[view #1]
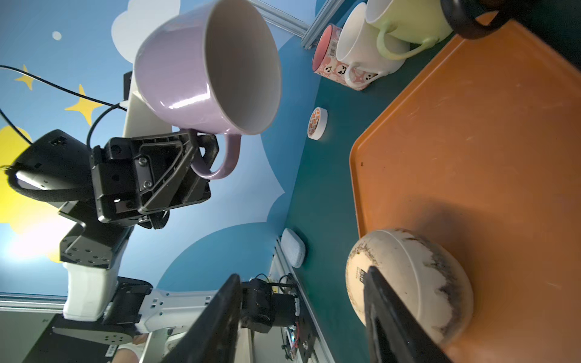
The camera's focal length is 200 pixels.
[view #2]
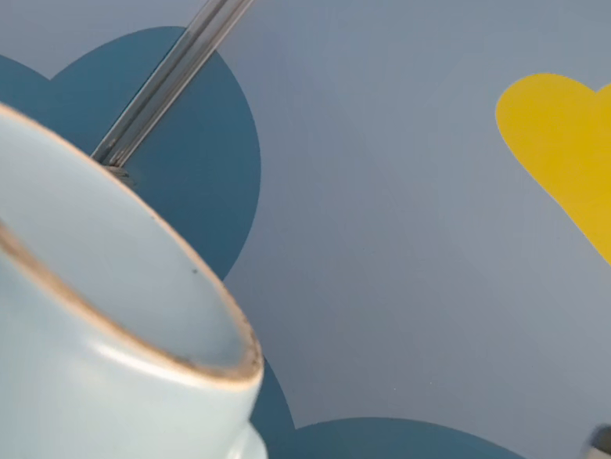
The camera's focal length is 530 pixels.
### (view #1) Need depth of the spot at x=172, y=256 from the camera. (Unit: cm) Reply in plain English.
Its depth is about 72.1 cm.

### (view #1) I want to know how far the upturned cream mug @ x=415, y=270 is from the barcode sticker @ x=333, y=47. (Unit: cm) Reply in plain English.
Best guess: 35.1 cm.

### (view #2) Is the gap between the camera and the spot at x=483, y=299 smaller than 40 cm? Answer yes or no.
no

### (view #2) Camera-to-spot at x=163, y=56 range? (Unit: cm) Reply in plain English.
The spot at x=163, y=56 sits about 72.0 cm away.

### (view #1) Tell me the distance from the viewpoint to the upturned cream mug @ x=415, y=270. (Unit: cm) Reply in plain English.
I'd say 17.0 cm.

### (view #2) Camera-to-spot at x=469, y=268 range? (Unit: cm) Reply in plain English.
It's roughly 67.5 cm from the lens.

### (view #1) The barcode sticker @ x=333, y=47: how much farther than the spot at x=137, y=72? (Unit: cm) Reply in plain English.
By about 22.4 cm.

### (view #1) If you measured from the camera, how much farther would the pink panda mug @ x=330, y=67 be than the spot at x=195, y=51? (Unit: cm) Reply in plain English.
Depth difference is 27.4 cm.

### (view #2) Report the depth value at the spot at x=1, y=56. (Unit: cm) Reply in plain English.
51.8 cm from the camera.

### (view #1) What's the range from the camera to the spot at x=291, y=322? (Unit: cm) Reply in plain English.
47.0 cm, roughly.

